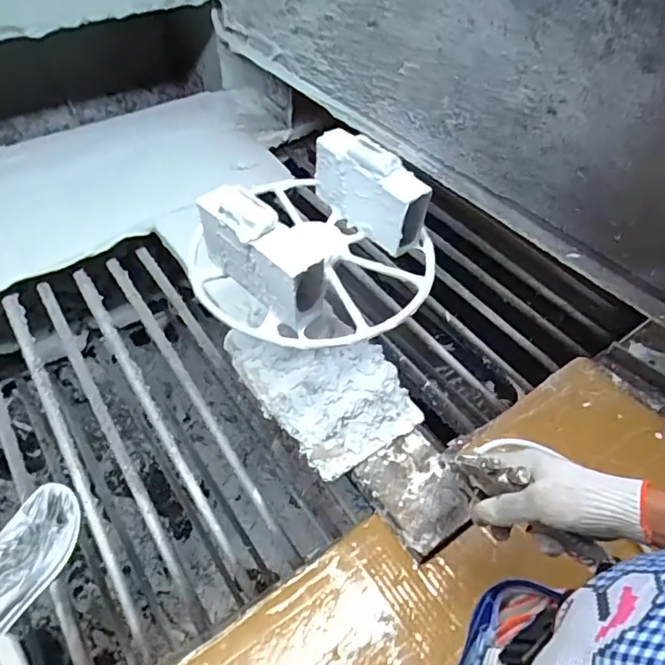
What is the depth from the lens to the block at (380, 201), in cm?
60.3
